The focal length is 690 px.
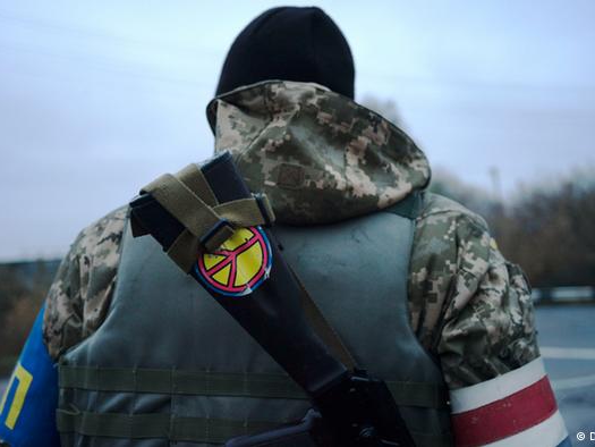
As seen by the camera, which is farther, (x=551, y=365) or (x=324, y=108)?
(x=551, y=365)

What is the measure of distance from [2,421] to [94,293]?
16.1 inches

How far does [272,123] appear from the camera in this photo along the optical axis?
4.64 ft

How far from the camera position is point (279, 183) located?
1.37m

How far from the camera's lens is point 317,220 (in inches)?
55.5

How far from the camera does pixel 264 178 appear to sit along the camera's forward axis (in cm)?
138

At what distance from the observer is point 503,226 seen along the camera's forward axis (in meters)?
26.6

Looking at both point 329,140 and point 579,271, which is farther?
point 579,271

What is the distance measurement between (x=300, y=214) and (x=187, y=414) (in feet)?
1.54

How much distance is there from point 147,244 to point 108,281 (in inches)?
5.2

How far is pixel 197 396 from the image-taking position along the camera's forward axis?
4.60ft

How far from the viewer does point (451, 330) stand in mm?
1305

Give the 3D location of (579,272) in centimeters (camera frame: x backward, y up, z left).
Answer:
(-2353, -165, -944)

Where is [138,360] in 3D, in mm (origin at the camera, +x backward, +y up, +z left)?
(-1436, -287, 334)

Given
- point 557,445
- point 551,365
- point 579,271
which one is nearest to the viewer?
point 557,445

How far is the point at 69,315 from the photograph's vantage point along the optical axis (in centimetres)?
157

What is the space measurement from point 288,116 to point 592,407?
5796mm

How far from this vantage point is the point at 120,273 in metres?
1.49

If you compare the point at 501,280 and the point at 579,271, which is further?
the point at 579,271

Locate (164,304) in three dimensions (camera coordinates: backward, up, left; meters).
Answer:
(-1.43, -0.17, 0.28)

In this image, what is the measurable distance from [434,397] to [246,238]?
476mm

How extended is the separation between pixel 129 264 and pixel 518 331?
811mm

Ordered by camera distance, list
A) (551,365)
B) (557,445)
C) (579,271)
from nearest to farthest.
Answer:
(557,445) → (551,365) → (579,271)
